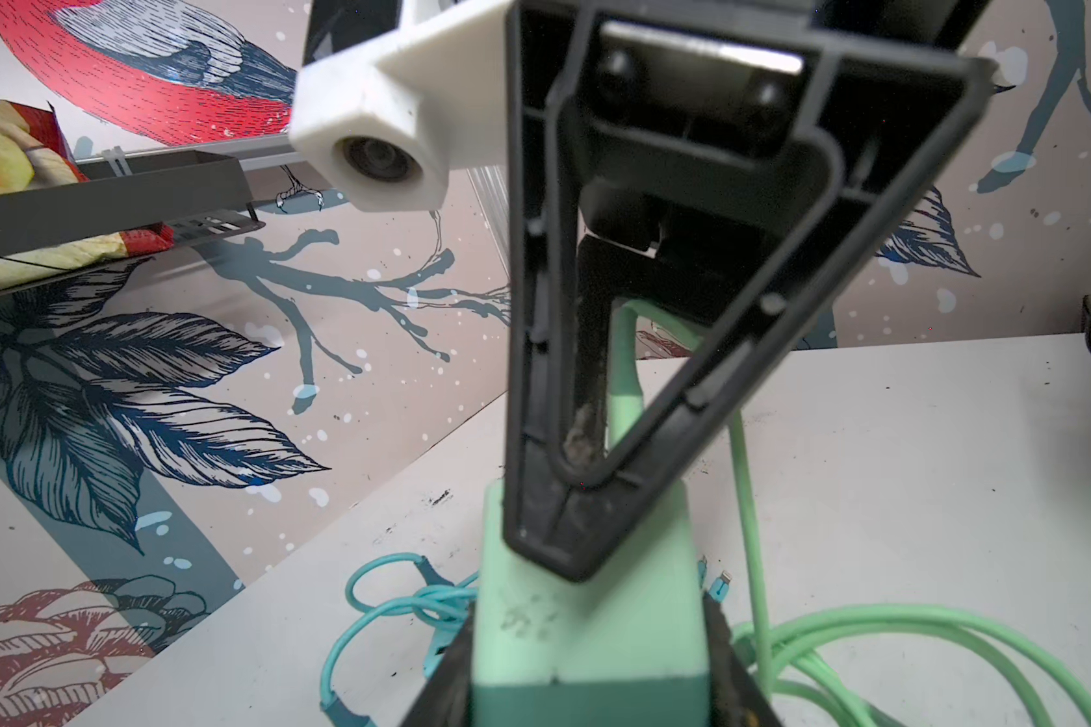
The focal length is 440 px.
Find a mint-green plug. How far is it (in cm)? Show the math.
Pixel: (586, 648)
Edges: (475, 631), (705, 630)
Apparent size = √((705 - 475)² + (631 - 630)²) = 230 px
Real size ≈ 3.9 cm
Depth = focal length · real size / apparent size = 440 · 3.9 / 230 = 7.5 cm
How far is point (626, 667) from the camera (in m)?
0.072
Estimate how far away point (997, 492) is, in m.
0.276
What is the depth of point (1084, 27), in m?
0.353
